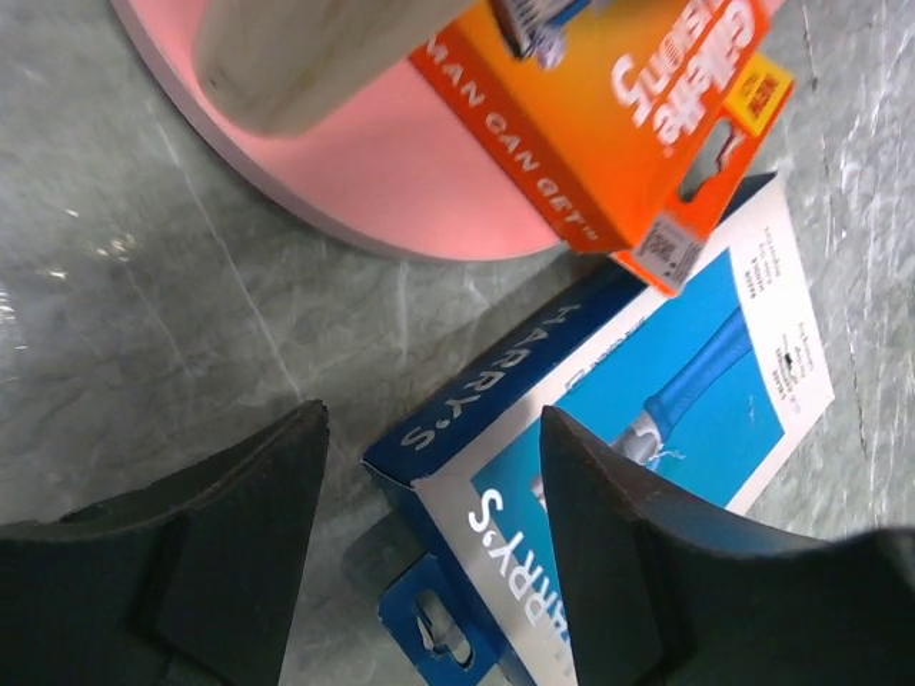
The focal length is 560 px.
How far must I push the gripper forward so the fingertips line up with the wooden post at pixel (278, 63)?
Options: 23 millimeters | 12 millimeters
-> 12 millimeters
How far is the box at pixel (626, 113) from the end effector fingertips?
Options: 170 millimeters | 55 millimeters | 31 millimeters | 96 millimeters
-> 96 millimeters
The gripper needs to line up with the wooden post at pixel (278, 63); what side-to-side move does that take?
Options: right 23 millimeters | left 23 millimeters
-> left 23 millimeters
